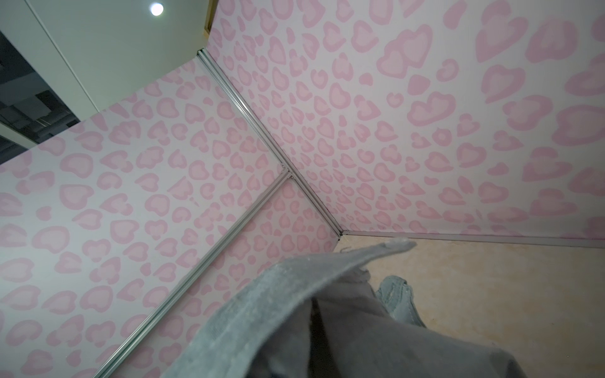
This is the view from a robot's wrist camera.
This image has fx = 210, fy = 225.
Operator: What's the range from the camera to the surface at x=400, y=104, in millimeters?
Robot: Approximately 519 mm.
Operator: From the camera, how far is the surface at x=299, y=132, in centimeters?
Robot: Approximately 81.1 cm.
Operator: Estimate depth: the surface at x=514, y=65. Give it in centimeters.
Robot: Approximately 36.1 cm.
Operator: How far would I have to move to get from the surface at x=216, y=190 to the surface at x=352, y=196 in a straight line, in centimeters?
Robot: Approximately 53.3 cm.
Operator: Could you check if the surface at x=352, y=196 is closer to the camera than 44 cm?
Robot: No.
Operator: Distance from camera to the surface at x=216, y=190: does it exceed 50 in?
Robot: No.
